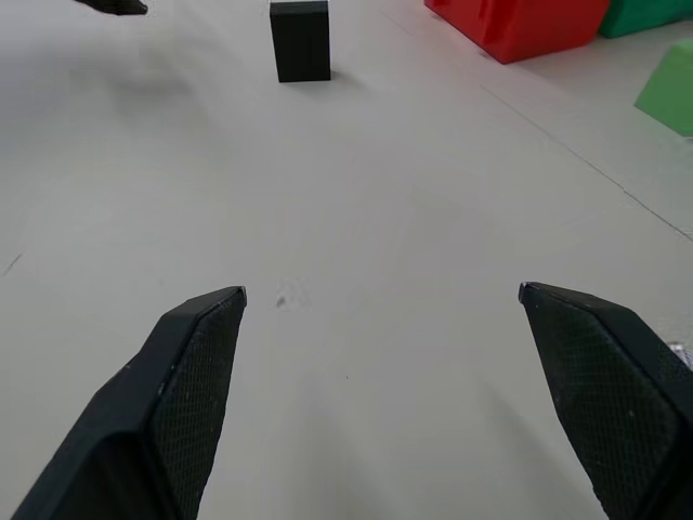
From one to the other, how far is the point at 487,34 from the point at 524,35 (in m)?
0.030

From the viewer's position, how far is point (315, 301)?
0.212 m

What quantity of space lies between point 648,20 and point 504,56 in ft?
0.539

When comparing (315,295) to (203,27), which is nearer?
(315,295)

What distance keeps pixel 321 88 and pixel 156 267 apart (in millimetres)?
199

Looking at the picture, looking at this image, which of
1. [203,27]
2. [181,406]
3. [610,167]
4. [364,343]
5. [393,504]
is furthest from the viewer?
[203,27]

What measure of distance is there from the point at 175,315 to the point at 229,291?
19 mm

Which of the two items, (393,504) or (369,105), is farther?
(369,105)

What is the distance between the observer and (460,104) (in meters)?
0.330

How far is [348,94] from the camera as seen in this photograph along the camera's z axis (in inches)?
13.22

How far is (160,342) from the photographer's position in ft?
0.230

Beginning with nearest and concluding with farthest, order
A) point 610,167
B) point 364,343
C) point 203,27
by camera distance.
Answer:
point 364,343 < point 610,167 < point 203,27

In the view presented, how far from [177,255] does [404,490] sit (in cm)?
16.2

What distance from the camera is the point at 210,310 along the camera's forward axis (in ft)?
0.268

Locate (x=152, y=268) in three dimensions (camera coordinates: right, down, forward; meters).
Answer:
(-0.100, 0.004, 0.226)

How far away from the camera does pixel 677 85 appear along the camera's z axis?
297 millimetres

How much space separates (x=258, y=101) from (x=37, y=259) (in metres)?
0.186

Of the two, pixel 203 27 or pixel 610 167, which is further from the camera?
pixel 203 27

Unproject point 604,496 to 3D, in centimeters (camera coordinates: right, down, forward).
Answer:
(4.4, 3.9, 7.0)

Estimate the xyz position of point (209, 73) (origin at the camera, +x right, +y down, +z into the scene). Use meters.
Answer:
(-0.108, -0.154, 0.350)

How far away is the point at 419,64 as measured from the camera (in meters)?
0.369

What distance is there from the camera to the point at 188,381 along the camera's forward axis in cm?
6.7

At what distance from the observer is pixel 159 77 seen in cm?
34.5
